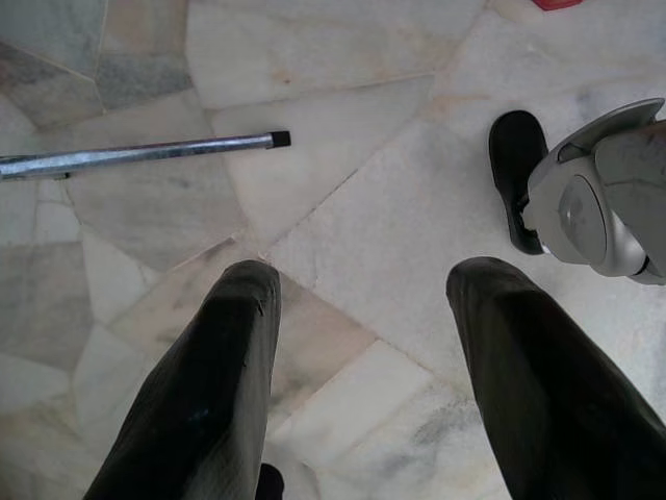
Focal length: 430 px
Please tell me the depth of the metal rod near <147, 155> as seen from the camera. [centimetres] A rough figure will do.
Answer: Roughly 49 cm
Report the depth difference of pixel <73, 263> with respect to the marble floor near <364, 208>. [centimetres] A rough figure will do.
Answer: Roughly 14 cm
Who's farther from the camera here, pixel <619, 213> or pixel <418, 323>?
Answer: Pixel <418, 323>
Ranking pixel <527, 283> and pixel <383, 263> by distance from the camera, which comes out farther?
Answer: Pixel <383, 263>
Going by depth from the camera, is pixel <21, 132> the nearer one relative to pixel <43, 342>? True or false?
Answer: True
